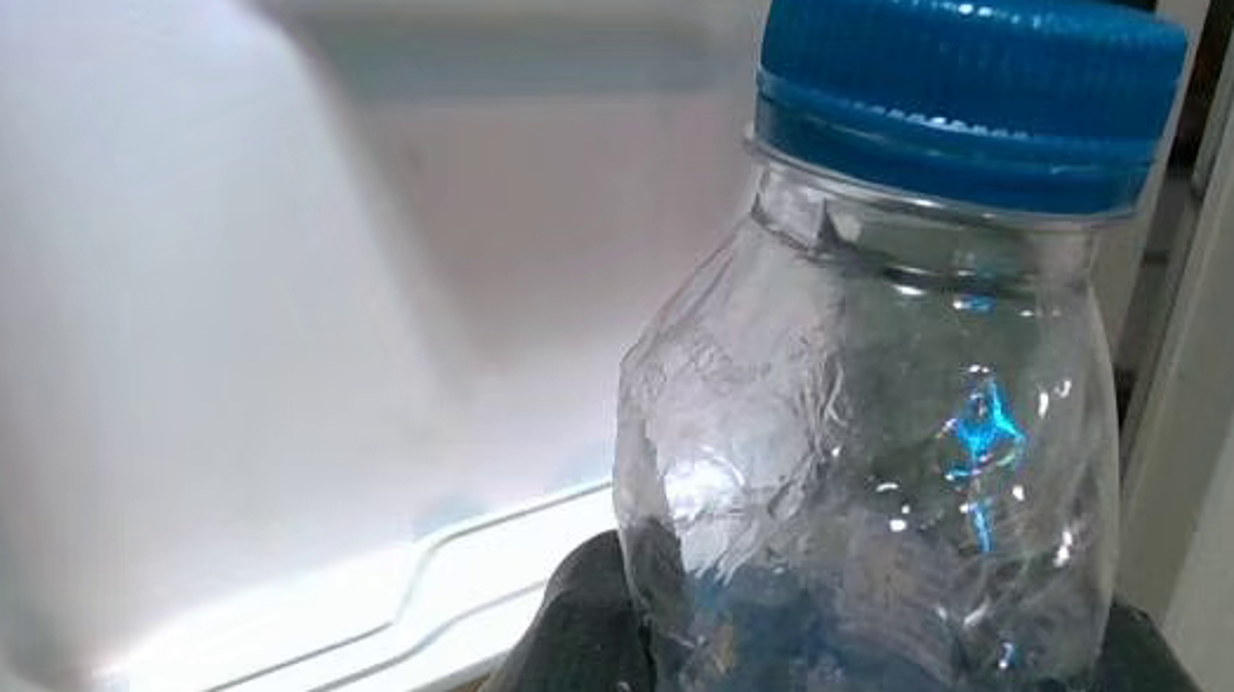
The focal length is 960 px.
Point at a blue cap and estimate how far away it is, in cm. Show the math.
Position in the image: (971, 60)
Edge pixels: (762, 52), (1165, 128)
Size in pixels = √((1165 − 762)² + (128 − 52)²) = 410 px
Physical size ≈ 2.7 cm
Depth = focal length × physical size / size in pixels = 960 × 2.7 / 410 = 6.3 cm
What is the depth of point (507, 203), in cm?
30.5
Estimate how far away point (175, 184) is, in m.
0.253
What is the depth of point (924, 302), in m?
0.069
